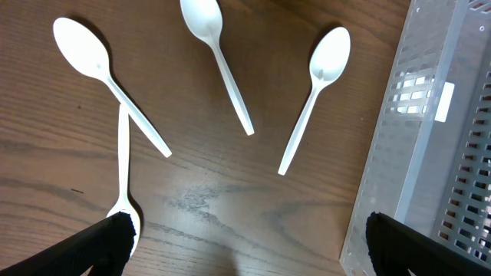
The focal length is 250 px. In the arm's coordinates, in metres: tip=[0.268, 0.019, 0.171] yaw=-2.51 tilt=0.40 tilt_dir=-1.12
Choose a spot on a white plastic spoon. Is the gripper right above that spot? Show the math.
White plastic spoon: pixel (82, 49)
Going straight down, the gripper lands at: (233, 157)
Gap right in the image ≈ -0.153 m
Gap up in the image ≈ 0.111 m
Image right, in the arm's axes = (cos(yaw), sin(yaw)) = (cos(-2.51), sin(-2.51)) = (-0.807, -0.590)
Image up, in the arm's axes = (-sin(yaw), cos(yaw)) = (0.590, -0.807)
Move = gap right × image right + gap up × image up = -0.153 × (-0.807, -0.590) + 0.111 × (0.590, -0.807) = (0.189, 0.001) m
Goal = tip + move = (0.268, 0.019) + (0.189, 0.001) = (0.457, 0.020) m
Distance to move = √(0.189² + 0.001²) = 0.189 m
Lined up (within 0.02 m)? 0.189 ≥ 0.02, so no
